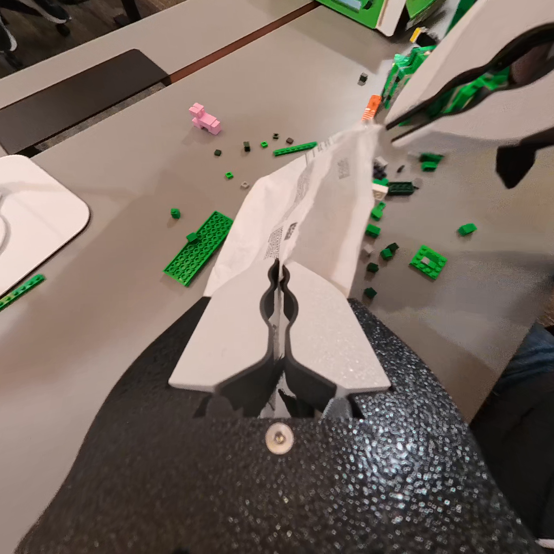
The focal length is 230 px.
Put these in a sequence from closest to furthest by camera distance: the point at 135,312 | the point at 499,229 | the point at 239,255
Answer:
the point at 239,255
the point at 135,312
the point at 499,229

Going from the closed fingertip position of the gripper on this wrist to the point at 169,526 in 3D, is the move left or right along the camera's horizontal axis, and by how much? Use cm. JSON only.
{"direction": "left", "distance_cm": 1.8}

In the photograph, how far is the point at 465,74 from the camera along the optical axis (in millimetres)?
111

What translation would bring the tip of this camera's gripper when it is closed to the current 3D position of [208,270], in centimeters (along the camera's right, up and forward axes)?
(-7.9, -0.2, 12.2)

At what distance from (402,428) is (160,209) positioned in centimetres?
31.8

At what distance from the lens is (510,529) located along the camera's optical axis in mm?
41

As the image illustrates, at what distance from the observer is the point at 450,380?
23.4 centimetres

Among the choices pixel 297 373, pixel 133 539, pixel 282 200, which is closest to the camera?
pixel 133 539

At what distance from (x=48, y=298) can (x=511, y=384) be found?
23.01 inches

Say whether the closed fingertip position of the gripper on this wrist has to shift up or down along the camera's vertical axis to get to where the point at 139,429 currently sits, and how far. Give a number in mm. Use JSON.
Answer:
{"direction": "down", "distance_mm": 45}

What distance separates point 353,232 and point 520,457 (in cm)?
30.8

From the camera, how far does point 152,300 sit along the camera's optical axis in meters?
0.252

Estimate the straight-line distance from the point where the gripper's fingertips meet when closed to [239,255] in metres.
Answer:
0.068

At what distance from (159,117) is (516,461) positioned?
0.603m

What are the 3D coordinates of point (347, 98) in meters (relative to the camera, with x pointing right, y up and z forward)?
(0.112, 0.283, 0.370)

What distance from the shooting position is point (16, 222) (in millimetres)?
274

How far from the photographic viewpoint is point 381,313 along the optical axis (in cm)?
25.6

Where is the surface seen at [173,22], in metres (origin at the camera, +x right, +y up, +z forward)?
(-0.187, 0.462, 0.422)

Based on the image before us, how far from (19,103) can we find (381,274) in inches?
22.29

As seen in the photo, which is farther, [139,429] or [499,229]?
[499,229]

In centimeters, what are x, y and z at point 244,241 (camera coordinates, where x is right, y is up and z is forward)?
(-2.9, 3.1, 20.3)

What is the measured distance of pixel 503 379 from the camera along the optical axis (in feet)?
1.081

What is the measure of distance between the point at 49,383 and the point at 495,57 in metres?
0.394

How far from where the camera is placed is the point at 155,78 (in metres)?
0.371

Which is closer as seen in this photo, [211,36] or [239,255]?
[239,255]

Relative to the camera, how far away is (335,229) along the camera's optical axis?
0.137 metres
